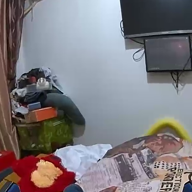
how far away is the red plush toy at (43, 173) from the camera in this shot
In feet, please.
2.5 feet, roughly.

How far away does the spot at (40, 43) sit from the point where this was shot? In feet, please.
About 7.3 feet.

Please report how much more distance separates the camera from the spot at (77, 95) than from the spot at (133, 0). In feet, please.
That's about 1.6 feet.

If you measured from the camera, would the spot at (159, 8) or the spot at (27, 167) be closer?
It's the spot at (27, 167).

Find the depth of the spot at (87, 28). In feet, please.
It's 6.3 feet away.

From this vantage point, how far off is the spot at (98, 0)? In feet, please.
The camera is 5.9 feet from the spot at (98, 0).

